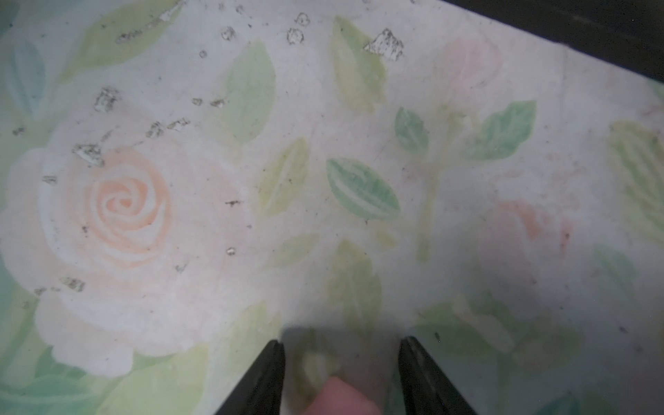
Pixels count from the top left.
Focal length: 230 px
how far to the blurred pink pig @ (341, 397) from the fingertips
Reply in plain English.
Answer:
Distance from the fingertips to the blurred pink pig @ (341, 397): 1.9 cm.
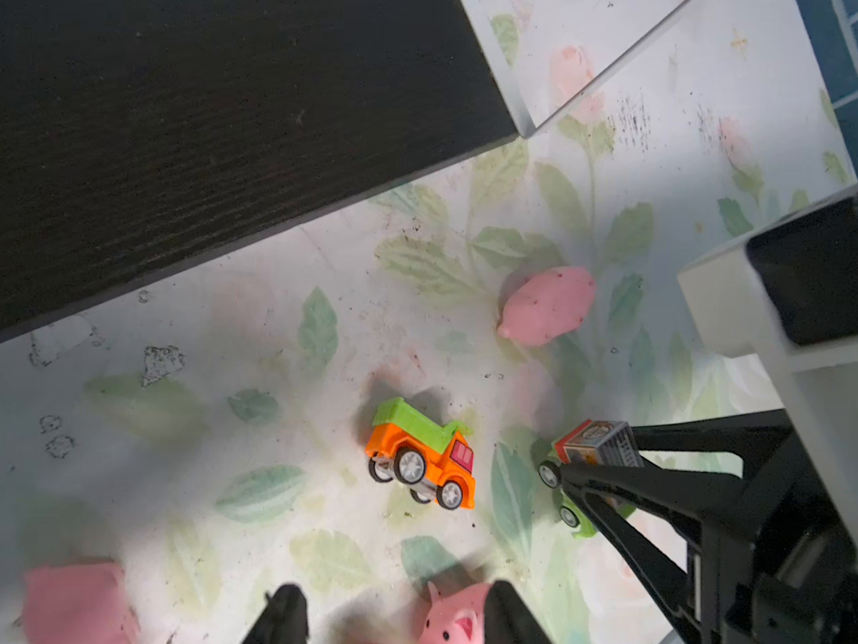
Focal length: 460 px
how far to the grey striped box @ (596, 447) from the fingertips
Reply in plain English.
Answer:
Distance from the fingertips to the grey striped box @ (596, 447): 15.0 cm.
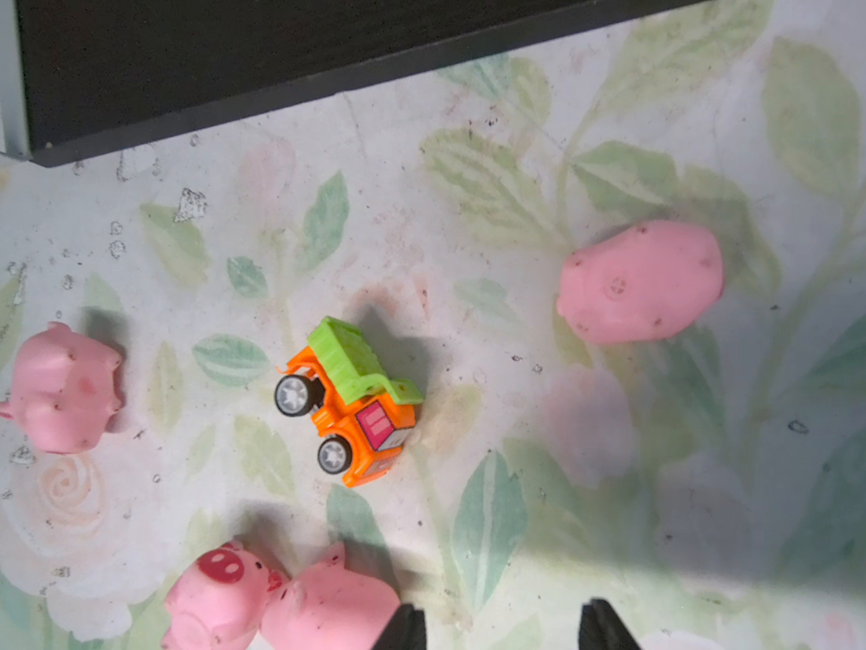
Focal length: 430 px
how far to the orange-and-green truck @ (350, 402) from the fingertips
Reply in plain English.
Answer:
Distance from the fingertips to the orange-and-green truck @ (350, 402): 7.5 cm.
